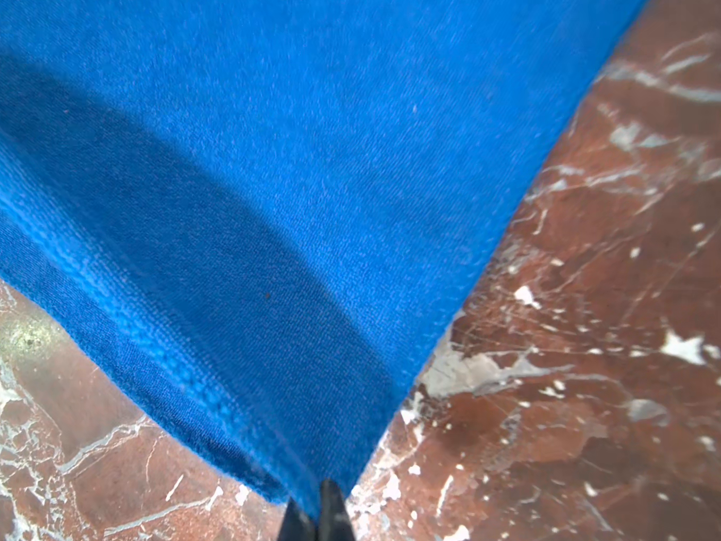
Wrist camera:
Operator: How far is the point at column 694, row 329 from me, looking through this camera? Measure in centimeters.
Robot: around 13.6 centimeters
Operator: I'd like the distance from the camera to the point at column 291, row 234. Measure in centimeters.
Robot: around 13.4 centimeters
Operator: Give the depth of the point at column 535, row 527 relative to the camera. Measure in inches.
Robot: around 5.4 inches
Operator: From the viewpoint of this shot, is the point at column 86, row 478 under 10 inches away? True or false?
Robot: true
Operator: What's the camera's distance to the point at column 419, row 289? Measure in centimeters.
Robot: around 14.0 centimeters
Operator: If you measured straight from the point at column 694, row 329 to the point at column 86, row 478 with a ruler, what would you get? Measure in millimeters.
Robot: around 267 millimeters
